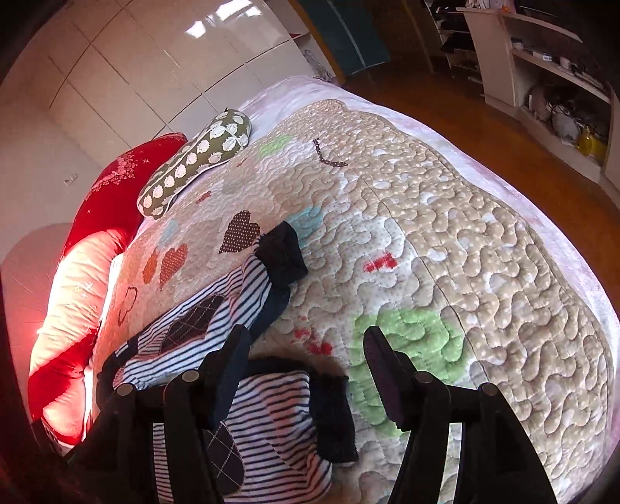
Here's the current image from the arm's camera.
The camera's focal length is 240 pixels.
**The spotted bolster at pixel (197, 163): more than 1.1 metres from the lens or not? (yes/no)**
No.

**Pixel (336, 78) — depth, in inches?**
79.1 inches.

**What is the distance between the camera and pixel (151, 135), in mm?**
1561 millimetres.

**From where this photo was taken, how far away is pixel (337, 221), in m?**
0.226 metres.

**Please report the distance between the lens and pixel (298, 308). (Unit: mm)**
203 millimetres.

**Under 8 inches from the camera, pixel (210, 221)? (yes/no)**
No.

